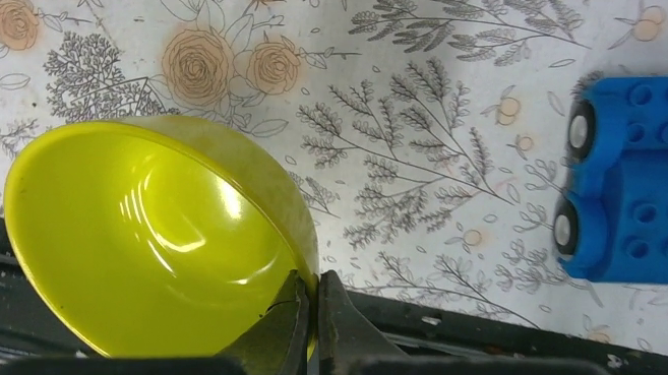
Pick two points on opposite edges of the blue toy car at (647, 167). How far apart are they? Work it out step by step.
True size ≈ 9.1 cm
Edge pixels: (630, 281), (662, 76)
Apparent size = sqrt((662 - 630)^2 + (281 - 76)^2) = 207 px
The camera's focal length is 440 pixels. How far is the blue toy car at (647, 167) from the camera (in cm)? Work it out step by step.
Depth = focal length * true size / apparent size = 440 * 9.1 / 207 = 19.3 cm
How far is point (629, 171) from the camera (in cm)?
18.6
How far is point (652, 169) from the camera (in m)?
0.185
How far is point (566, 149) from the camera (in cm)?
21.9
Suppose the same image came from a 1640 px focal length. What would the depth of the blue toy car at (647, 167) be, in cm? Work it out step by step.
Depth = focal length * true size / apparent size = 1640 * 9.1 / 207 = 72.1 cm
